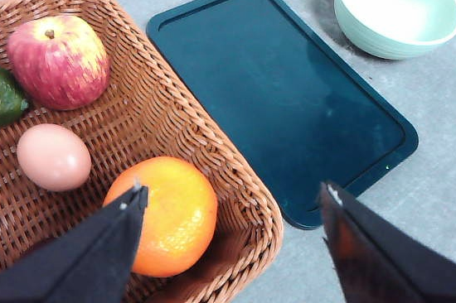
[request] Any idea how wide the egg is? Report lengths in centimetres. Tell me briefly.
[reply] Around 5.6 cm across.
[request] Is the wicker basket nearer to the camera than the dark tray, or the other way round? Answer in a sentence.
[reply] The wicker basket is closest.
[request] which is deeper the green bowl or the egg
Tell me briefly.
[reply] Looks like the green bowl.
